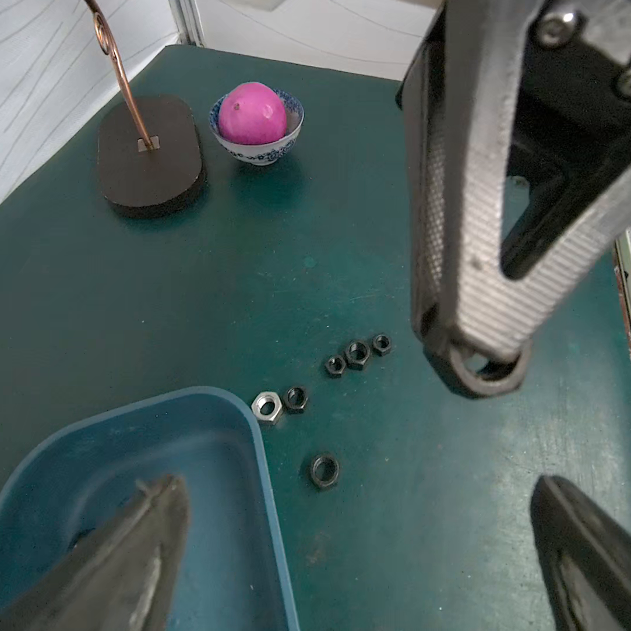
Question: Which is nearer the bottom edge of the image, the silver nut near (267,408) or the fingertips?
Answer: the fingertips

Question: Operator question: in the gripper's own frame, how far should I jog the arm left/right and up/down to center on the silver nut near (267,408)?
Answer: left: 8.0 cm / down: 16.1 cm

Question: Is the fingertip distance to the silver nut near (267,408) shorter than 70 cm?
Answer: yes

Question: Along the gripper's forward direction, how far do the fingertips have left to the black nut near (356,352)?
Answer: 23.9 cm

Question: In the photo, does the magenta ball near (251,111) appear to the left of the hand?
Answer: yes

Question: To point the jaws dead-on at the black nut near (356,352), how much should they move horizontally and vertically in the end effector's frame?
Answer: left: 0.3 cm / down: 13.9 cm

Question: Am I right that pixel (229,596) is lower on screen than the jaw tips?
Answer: yes

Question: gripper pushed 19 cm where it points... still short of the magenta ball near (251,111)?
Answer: yes

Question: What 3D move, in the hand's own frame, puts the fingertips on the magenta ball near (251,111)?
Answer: left: 12.3 cm / up: 4.4 cm / forward: 41.7 cm

